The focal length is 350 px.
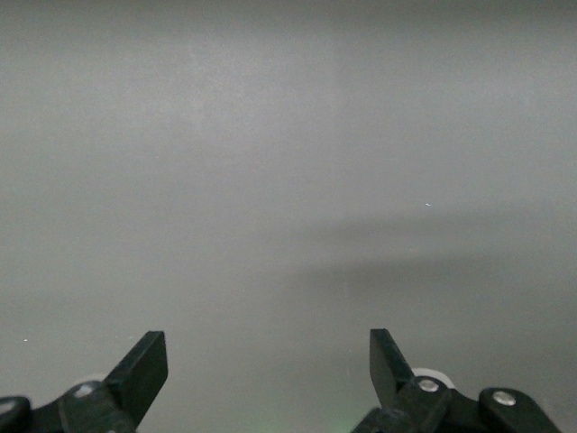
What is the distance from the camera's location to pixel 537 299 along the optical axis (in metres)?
0.593

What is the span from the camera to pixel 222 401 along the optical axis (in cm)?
64.0

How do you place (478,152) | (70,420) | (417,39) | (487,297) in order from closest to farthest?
(70,420), (417,39), (478,152), (487,297)

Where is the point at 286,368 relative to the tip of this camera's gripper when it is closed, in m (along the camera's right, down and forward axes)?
(0.001, 0.203, 0.459)

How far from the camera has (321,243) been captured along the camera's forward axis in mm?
573

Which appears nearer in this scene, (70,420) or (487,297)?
(70,420)

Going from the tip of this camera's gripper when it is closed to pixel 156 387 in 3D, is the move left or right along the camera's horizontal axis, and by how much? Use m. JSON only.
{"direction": "left", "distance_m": 0.045}

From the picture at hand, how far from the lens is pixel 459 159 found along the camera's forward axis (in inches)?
21.38

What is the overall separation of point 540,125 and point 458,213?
177mm

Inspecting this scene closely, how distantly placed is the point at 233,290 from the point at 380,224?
269 mm

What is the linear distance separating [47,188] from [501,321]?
0.792 m

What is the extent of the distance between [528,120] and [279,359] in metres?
0.562

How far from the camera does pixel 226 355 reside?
2.031 feet

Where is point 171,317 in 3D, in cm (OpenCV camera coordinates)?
(-20.7, 16.9, 60.4)

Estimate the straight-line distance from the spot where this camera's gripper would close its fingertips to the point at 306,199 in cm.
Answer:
40.6

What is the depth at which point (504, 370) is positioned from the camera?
0.622 metres

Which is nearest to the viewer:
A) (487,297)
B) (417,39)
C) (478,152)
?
(417,39)

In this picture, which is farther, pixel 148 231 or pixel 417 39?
pixel 148 231

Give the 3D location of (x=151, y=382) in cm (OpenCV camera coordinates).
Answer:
(-5.4, 6.3, 13.5)

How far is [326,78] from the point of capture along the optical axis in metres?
0.518

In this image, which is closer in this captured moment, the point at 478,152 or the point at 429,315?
the point at 478,152

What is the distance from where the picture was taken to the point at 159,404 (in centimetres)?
64.3

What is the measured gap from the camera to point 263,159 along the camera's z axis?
1.785 ft

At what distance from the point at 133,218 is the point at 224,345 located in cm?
26.7

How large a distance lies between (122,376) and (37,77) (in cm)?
58.3

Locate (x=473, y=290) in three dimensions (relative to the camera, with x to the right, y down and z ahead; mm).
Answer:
(310, 118, 590)

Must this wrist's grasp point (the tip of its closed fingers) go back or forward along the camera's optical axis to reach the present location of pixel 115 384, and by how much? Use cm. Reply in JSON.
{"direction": "back", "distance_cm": 5.1}
